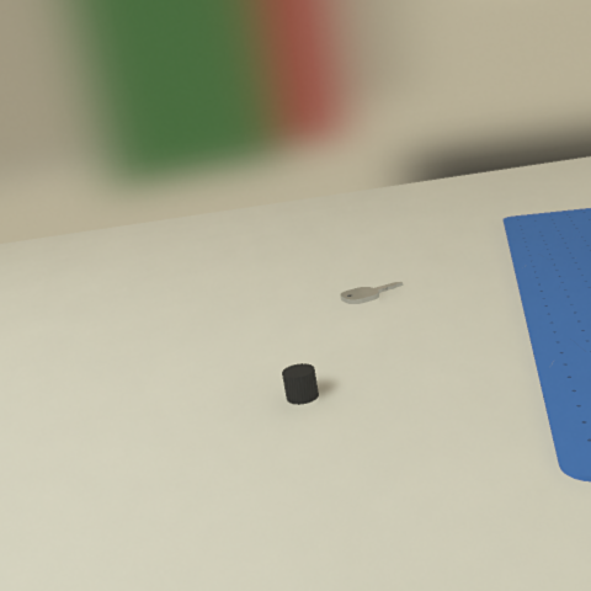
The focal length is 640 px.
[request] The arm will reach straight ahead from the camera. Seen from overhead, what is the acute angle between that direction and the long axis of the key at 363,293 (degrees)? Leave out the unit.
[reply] 71
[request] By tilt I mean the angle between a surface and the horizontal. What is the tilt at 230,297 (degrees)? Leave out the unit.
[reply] 0
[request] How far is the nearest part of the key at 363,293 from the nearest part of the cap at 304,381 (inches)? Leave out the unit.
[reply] 4.9
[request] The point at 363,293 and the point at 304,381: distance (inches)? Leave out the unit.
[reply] 5.9
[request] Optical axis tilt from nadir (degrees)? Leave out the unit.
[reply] 73
